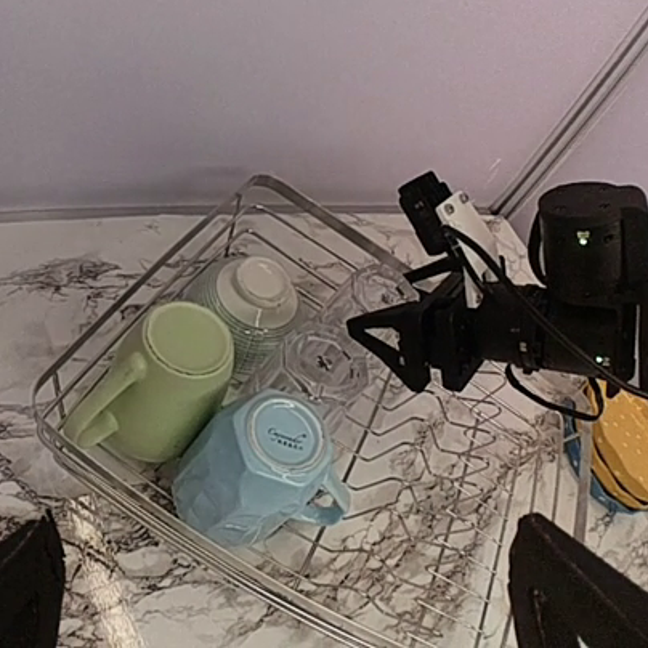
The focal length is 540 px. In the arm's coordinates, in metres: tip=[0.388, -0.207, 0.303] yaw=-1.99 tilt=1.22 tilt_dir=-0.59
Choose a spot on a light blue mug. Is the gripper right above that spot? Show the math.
Light blue mug: at (254, 472)
Where the gripper would land: (108, 635)
Offset right in the picture: about 0.053 m
Offset up in the picture: about 0.086 m
Picture right, in the arm's axes = (cos(yaw), sin(yaw)) = (cos(-1.99), sin(-1.99)) = (-0.407, -0.913)
Picture up, in the arm's axes = (-sin(yaw), cos(yaw)) = (0.913, -0.407)
Move = offset right * picture right + offset up * picture up = 0.053 * (-0.407, -0.913) + 0.086 * (0.913, -0.407) = (0.057, -0.083) m
New position = tip + move = (0.388, -0.207) + (0.057, -0.083) = (0.445, -0.290) m
Length of the move = sqrt(0.057^2 + (-0.083)^2) = 0.101 m
Lined up (within 0.02 m)? 0.101 >= 0.02, so no
